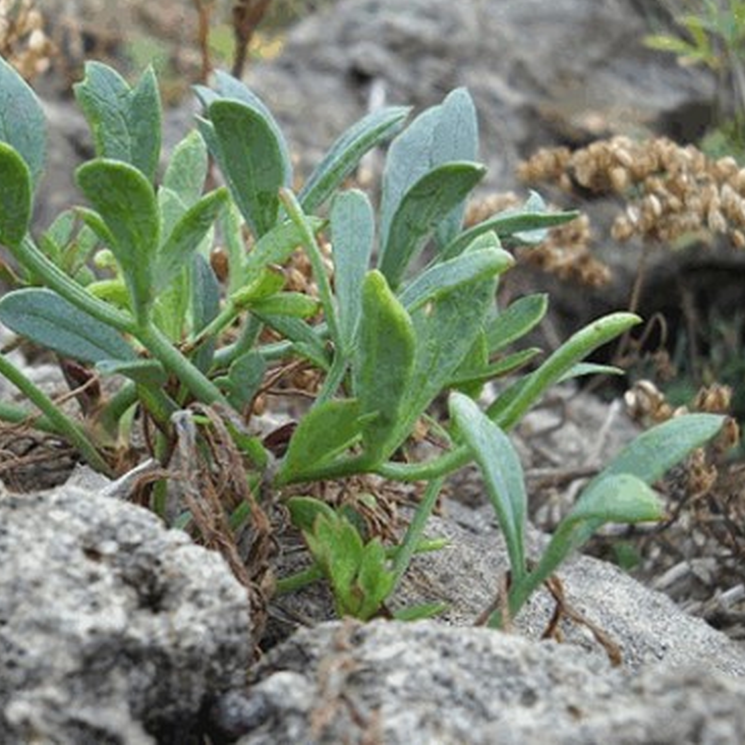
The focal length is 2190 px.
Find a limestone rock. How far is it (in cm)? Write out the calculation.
Position in the image: (487, 55)
Endpoints: (255, 68), (711, 84)
Apparent size = √((711 - 255)² + (84 - 68)²) = 456 px
Actual size ≈ 15.6 cm
Distance = focal length × actual size / apparent size = 2190 × 15.6 / 456 = 74.9 cm
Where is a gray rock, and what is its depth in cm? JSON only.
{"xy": [583, 591], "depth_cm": 41.0}
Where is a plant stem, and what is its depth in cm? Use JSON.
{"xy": [11, 375], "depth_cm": 36.9}
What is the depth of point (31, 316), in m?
0.365
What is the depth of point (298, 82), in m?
0.728
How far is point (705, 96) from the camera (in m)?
0.749
